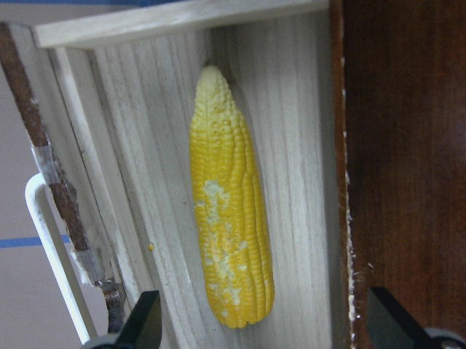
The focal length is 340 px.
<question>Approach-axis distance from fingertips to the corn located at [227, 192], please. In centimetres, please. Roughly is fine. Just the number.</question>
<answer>8</answer>
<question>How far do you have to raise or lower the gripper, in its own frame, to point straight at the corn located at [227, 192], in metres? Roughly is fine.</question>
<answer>up by 0.04</answer>
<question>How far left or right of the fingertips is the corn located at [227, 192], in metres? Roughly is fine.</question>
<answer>left by 0.02</answer>
